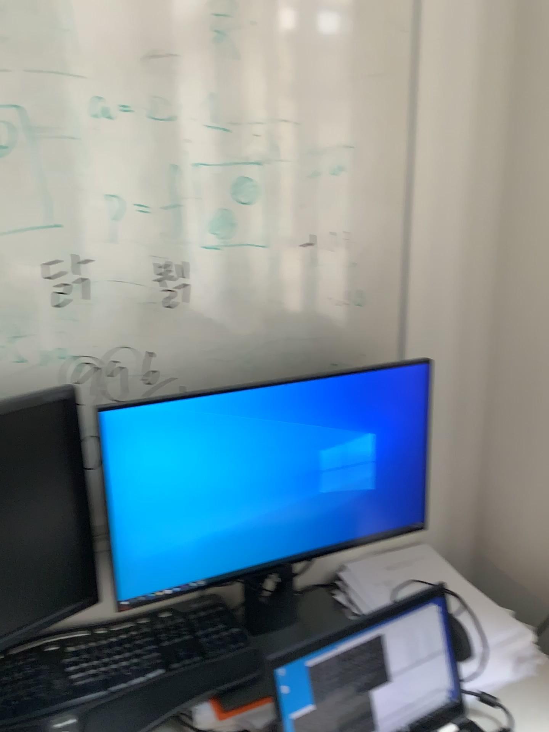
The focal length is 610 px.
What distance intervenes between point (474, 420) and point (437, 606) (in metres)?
0.50

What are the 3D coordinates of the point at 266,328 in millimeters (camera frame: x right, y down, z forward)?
(-13, -53, 1096)

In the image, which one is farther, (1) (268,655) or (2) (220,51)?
(1) (268,655)

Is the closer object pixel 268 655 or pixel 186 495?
pixel 186 495

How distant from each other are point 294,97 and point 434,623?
892 millimetres

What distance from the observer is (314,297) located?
112 centimetres

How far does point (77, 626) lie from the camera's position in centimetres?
107

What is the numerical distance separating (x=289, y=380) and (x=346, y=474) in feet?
0.65

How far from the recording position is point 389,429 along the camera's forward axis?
1054 mm

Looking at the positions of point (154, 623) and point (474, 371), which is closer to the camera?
point (154, 623)

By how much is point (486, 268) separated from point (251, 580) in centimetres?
81

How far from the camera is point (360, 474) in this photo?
3.46ft

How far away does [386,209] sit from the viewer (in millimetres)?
1136

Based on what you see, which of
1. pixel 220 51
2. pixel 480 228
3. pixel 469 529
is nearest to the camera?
pixel 220 51

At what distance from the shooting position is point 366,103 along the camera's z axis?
3.49 feet

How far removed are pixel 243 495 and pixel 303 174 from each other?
553 millimetres

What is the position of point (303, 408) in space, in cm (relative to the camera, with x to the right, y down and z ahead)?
(5, 8, 98)

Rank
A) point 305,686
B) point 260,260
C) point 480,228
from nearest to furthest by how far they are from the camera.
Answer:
point 305,686 < point 260,260 < point 480,228

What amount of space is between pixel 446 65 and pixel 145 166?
60 centimetres

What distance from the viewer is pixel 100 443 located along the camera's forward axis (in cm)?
97

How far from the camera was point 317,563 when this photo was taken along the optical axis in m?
1.27

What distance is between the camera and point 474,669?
1049 mm

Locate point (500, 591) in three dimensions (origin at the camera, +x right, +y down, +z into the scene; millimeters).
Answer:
(529, 545, 1414)
